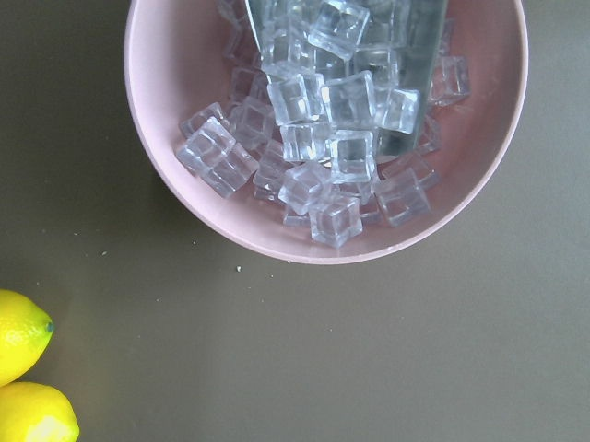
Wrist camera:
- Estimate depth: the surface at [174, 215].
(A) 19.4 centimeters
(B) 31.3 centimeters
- B
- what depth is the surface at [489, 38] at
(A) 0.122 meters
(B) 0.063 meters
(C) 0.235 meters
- C
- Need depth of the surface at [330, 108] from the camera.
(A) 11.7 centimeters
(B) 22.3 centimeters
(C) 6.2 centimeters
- B
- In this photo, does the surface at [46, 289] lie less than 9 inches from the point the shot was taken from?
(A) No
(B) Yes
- A
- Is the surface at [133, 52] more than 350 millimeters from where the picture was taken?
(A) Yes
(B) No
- B
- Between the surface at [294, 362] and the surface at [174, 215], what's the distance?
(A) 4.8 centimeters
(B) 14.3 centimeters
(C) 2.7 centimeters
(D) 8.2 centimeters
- B
